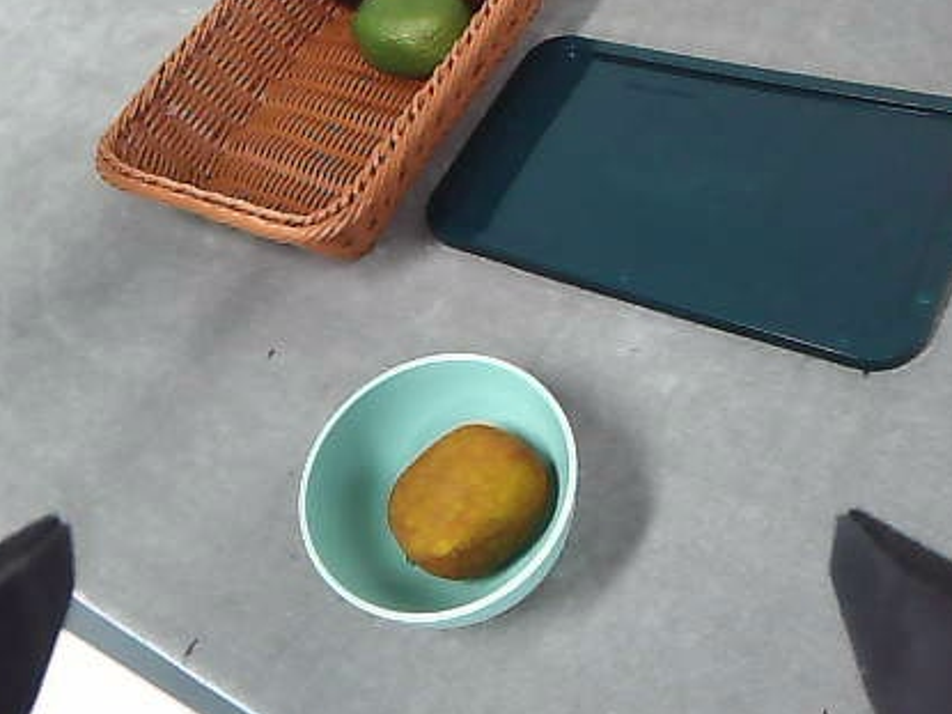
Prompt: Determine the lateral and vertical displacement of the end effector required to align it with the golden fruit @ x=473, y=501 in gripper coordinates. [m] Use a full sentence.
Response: The sideways and vertical offset from the gripper's axis to the golden fruit @ x=473, y=501 is 0.009 m to the right and 0.163 m down.

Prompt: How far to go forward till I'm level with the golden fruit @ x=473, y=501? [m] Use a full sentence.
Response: The approach-axis offset between the TCP and the golden fruit @ x=473, y=501 is 0.267 m.

